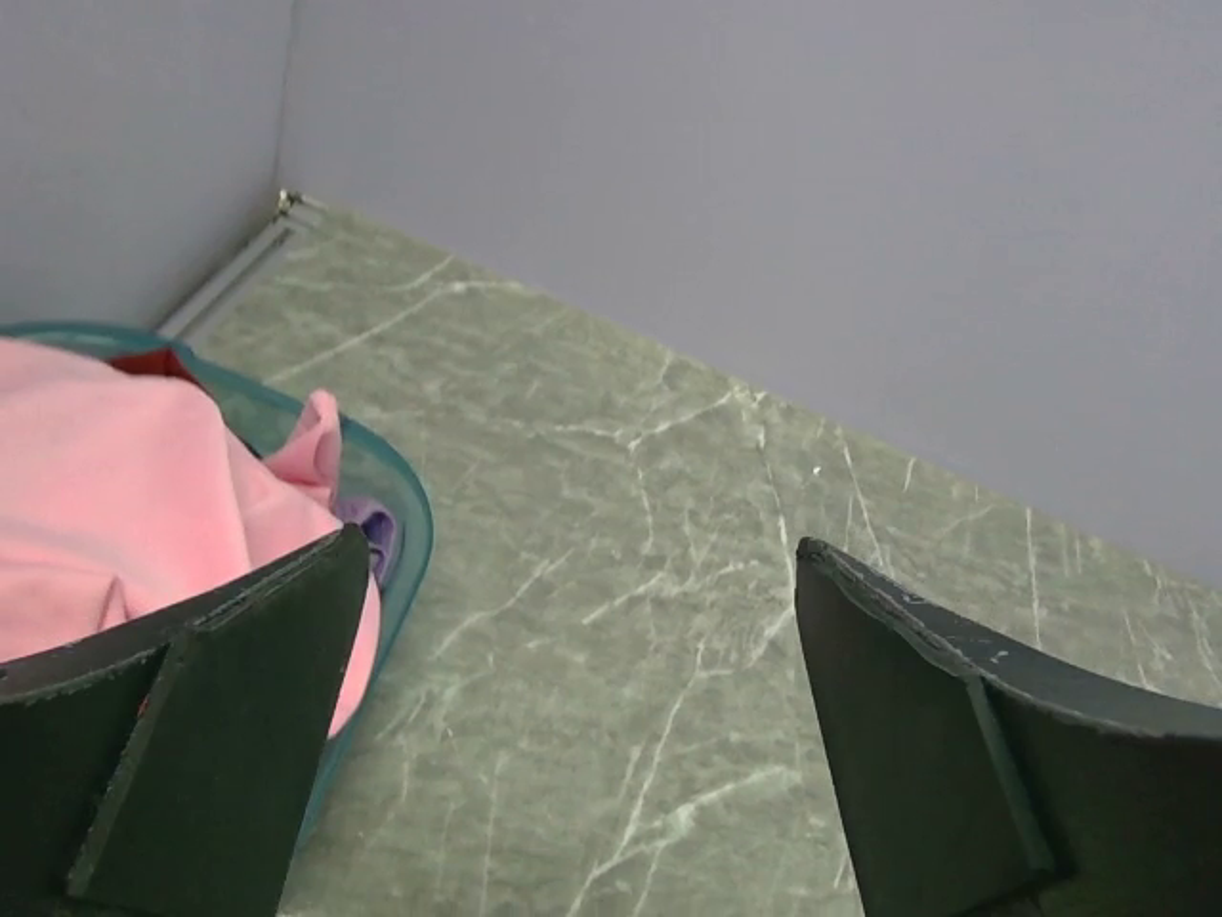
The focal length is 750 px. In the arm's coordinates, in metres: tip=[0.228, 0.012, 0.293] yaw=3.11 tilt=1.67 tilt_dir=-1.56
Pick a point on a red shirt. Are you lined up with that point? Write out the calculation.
Red shirt: pixel (144, 358)
Where the gripper would land, going straight down: below the image
Error right in the image ≈ -0.171 m
Error up in the image ≈ 0.204 m
Image right, in the arm's axes = (cos(yaw), sin(yaw)) = (cos(3.11), sin(3.11)) = (-1.000, 0.032)
Image up, in the arm's axes = (-sin(yaw), cos(yaw)) = (-0.032, -1.000)
Move = error right * image right + error up * image up = -0.171 * (-1.000, 0.032) + 0.204 * (-0.032, -1.000) = (0.164, -0.209) m
Goal = tip + move = (0.228, 0.012) + (0.164, -0.209) = (0.392, -0.197) m
Length of the move = sqrt(0.164^2 + (-0.209)^2) = 0.266 m
Lined up (within 0.02 m)? 0.266 >= 0.02, so no
